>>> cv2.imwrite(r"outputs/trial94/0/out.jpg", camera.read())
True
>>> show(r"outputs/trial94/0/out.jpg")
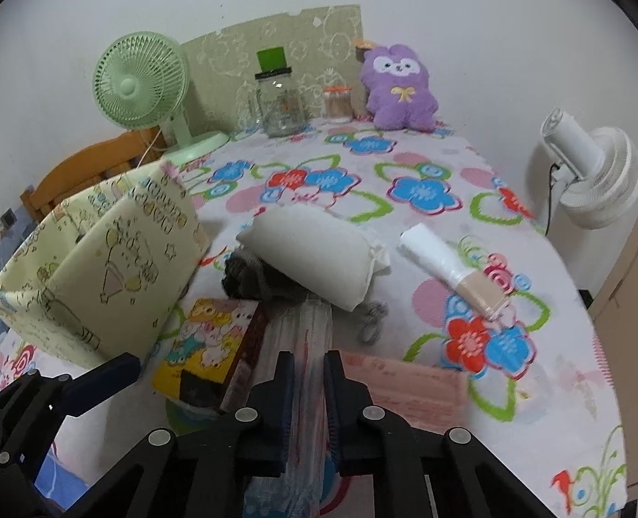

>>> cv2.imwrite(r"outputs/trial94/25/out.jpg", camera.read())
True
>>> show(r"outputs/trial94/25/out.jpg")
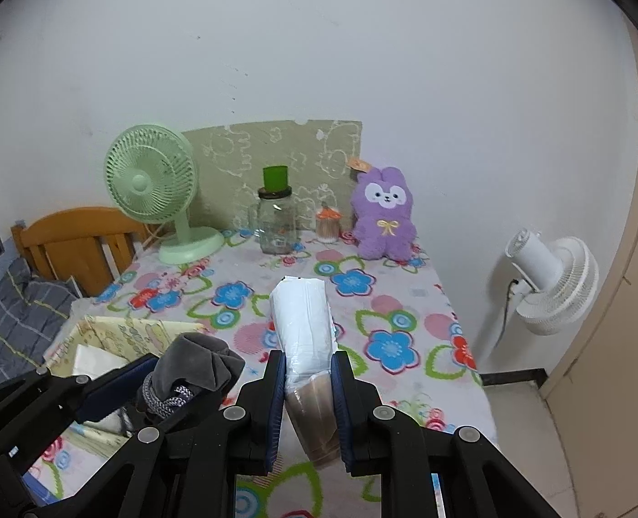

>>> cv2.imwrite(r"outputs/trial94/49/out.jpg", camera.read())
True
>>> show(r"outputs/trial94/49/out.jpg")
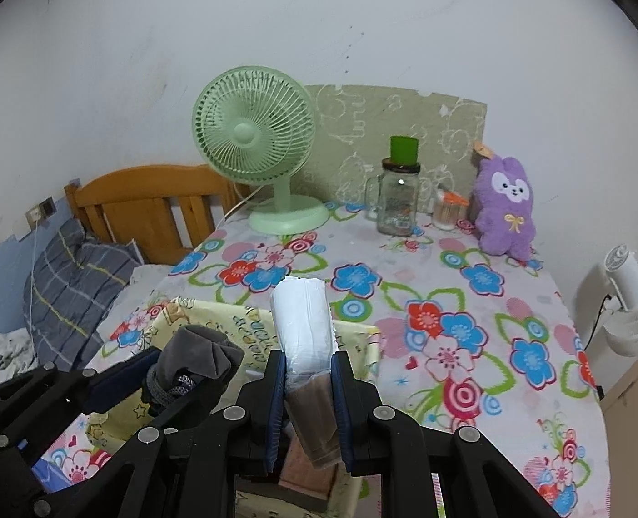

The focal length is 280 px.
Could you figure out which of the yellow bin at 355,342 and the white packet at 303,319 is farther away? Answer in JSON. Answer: {"answer": "yellow bin"}
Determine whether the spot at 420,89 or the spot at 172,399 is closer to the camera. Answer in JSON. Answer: {"answer": "spot at 172,399"}
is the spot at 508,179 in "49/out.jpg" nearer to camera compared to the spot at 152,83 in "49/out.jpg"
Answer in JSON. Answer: {"answer": true}
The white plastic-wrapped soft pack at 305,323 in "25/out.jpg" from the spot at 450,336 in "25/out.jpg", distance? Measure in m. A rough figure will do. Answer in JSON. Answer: {"answer_m": 0.35}
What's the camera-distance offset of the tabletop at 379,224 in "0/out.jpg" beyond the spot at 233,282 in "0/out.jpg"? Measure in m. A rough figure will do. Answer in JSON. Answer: {"answer_m": 0.07}
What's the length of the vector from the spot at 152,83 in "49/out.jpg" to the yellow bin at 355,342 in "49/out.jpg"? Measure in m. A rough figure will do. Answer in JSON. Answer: {"answer_m": 0.85}
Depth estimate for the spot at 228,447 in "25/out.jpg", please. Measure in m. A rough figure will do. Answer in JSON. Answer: {"answer_m": 0.06}
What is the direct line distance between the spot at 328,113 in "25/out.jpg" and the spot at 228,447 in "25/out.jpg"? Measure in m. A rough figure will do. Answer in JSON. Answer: {"answer_m": 0.66}
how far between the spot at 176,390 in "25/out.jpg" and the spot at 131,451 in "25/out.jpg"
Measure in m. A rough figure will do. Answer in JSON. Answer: {"answer_m": 0.06}
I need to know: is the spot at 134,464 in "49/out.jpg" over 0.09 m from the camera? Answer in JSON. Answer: {"answer": false}
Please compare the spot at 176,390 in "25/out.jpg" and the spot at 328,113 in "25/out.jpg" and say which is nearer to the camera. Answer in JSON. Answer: {"answer": "spot at 176,390 in \"25/out.jpg\""}
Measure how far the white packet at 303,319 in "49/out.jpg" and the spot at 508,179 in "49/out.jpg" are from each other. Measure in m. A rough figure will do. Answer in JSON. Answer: {"answer_m": 0.54}
